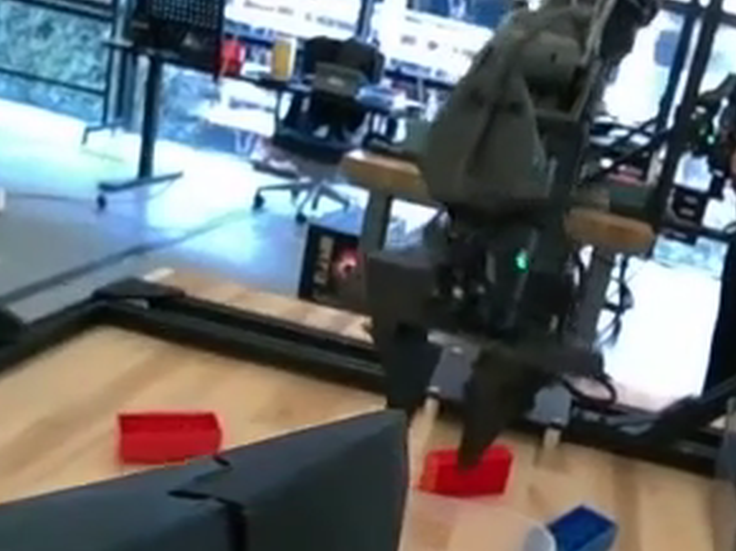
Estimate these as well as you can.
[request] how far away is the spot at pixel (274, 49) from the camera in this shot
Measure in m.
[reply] 4.067m.
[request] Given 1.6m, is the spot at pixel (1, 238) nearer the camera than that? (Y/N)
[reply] N.
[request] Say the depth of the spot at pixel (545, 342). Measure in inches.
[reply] 18.5in.
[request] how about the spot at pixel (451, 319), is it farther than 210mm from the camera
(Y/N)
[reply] Y.
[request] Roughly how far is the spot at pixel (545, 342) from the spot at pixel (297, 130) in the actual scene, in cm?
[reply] 363.9cm.
